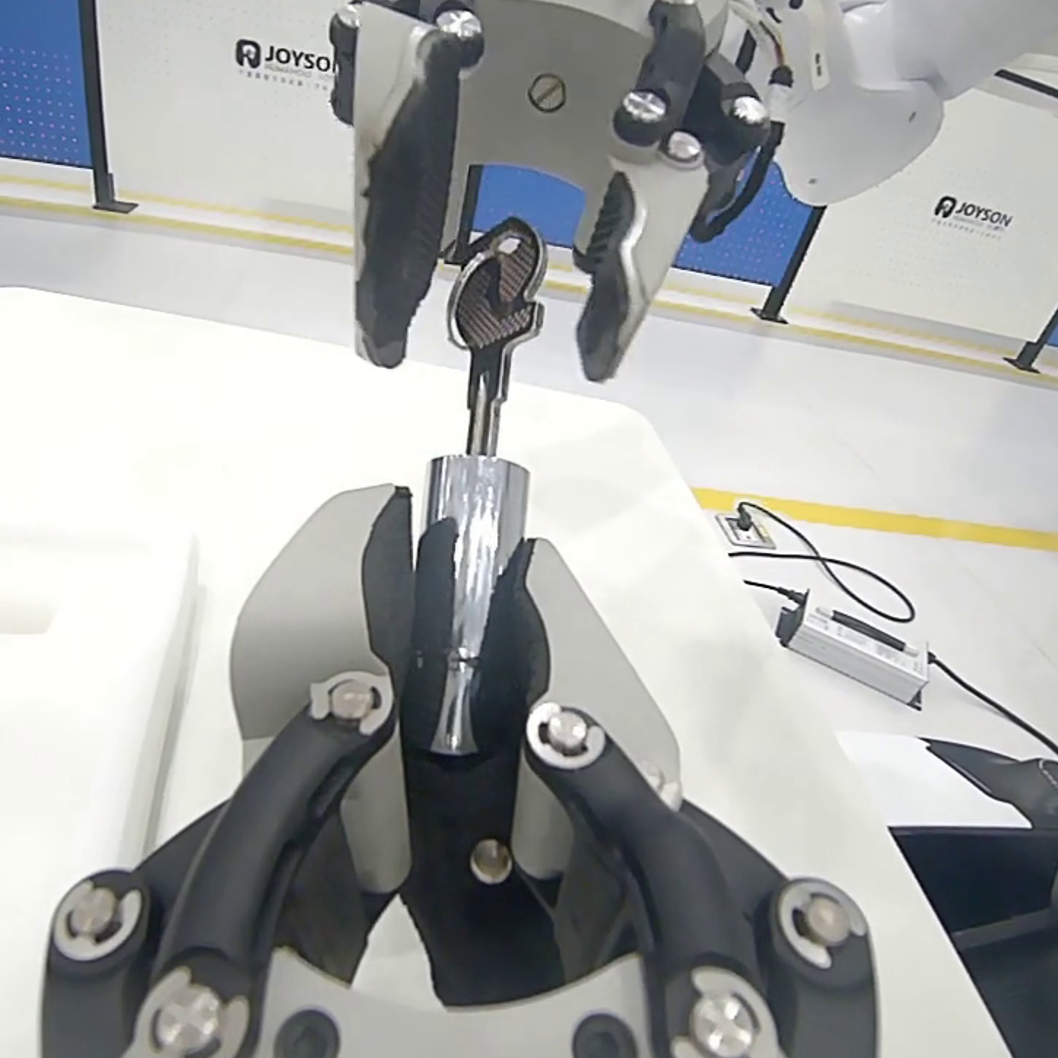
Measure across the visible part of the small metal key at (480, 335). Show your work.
True span ≈ 1.7 cm
Edges: (450, 334), (532, 338)
Span in pixels = √((532 − 450)² + (338 − 334)²) = 82 px
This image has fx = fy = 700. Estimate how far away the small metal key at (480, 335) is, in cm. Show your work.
Depth = focal length × true span / span in pixels = 700 × 1.7 / 82 = 14.5 cm
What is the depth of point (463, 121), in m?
0.161
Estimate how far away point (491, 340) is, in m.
0.142
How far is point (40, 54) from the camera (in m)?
2.429
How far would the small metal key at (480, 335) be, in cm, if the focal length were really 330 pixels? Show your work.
Depth = focal length × true span / span in pixels = 330 × 1.7 / 82 = 6.8 cm
